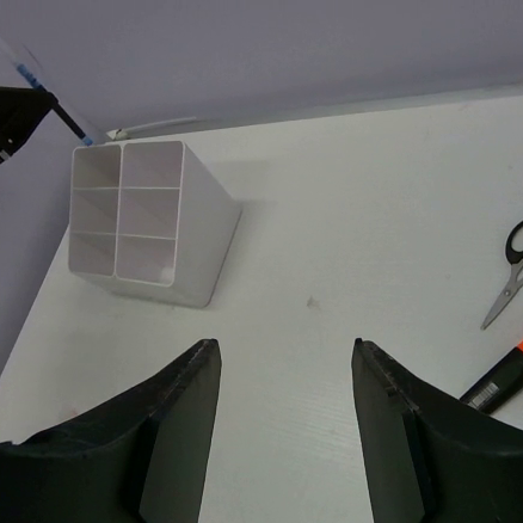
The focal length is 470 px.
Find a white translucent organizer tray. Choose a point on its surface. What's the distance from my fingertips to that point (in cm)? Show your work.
Where the fingertips would meet: pixel (283, 350), depth ≈ 14.9 cm
White translucent organizer tray: pixel (153, 220), depth ≈ 59.6 cm
Ahead = object depth − fingertip depth = 59.6 − 14.9 = 44.7 cm
Right of the fingertips ≈ -16.5 cm
Down from the fingertips ≈ -10.3 cm
Straight-line distance = √(ahead² + right² + down²) = √(44.7² + (-16.5)² + (-10.3)²) = 48.7 cm
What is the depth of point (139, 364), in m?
0.58
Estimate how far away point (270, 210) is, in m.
0.59
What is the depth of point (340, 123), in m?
0.59
